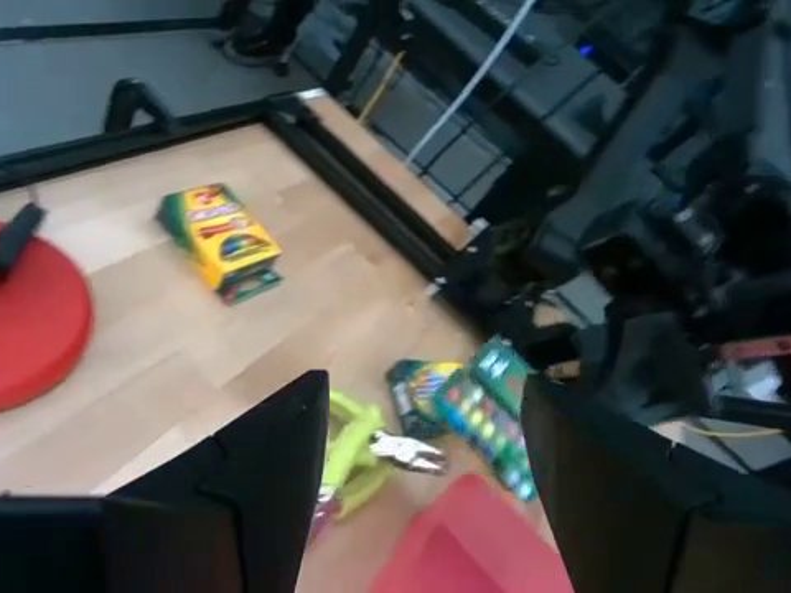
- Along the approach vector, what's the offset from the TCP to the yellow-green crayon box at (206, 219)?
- 0.395m
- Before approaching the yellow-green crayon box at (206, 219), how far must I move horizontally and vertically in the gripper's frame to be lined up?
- 0.167m to the left, 0.042m down
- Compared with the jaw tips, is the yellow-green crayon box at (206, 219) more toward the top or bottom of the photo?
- top
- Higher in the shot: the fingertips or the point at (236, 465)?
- the fingertips
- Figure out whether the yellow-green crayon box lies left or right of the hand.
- left
